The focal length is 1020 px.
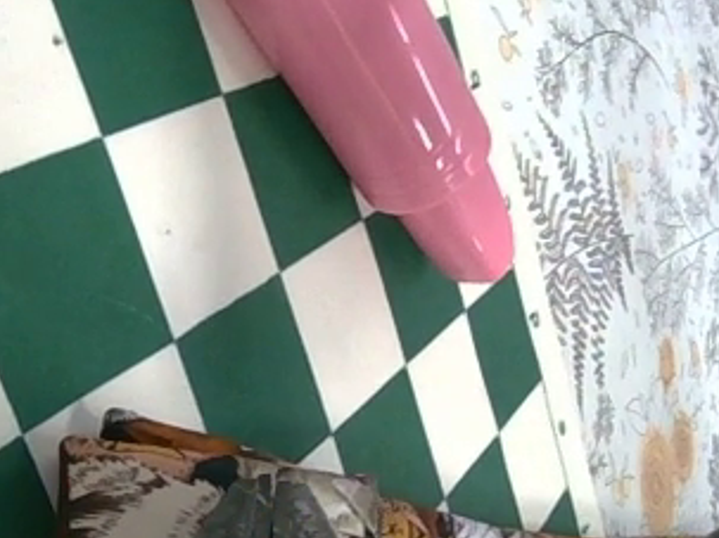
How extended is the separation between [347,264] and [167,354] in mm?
65

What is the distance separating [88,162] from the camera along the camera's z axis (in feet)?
0.556

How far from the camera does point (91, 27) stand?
17.4 cm

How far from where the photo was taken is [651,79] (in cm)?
46.4

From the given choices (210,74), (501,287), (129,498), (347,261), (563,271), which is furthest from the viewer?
(563,271)

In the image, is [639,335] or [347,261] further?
[639,335]

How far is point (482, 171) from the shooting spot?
0.777 feet

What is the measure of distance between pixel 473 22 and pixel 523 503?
142 mm

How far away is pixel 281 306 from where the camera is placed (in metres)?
0.209

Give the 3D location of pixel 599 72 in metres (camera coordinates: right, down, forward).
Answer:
(0.090, -0.074, 0.406)

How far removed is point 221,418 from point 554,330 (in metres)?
0.170

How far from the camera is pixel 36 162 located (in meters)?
0.160

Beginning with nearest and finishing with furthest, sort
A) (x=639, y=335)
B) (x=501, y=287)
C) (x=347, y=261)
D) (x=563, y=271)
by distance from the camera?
(x=347, y=261) → (x=501, y=287) → (x=563, y=271) → (x=639, y=335)

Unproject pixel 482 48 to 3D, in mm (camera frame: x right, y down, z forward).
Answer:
(36, -65, 315)

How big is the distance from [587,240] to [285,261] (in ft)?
0.602

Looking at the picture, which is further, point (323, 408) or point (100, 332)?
point (323, 408)

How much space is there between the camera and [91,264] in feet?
0.545

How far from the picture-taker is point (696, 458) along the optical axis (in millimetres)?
460

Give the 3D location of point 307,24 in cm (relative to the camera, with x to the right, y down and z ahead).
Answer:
(-1.0, -4.6, 19.9)

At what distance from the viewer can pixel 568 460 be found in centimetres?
32.9

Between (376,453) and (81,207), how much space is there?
0.319 ft

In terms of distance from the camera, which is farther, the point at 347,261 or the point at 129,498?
the point at 347,261

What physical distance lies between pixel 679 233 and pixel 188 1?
1.084ft
